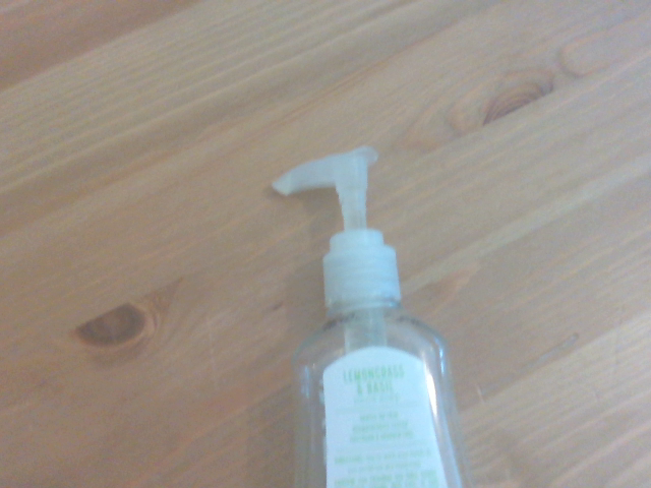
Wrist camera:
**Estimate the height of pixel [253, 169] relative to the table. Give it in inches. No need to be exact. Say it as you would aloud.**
Zero inches

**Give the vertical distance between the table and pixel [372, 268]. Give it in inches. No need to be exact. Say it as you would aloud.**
One inch

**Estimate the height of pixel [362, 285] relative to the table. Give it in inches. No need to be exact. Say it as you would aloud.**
One inch

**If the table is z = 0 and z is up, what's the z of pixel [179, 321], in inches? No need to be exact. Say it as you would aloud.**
Zero inches

